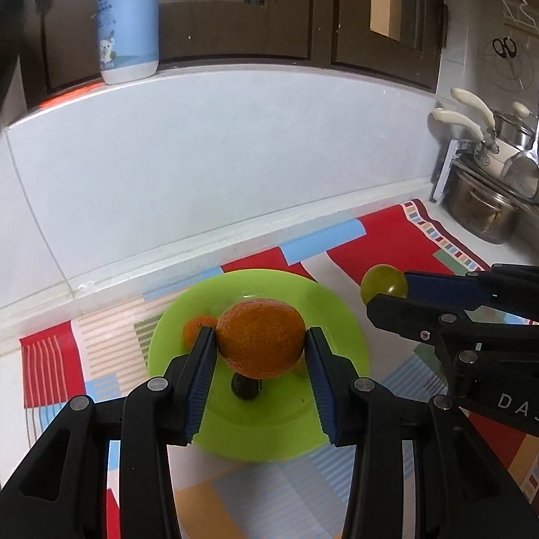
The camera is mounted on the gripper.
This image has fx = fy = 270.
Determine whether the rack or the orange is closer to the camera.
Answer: the orange
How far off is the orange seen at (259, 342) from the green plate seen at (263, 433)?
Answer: about 14.6 centimeters
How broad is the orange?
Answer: about 3.7 centimeters
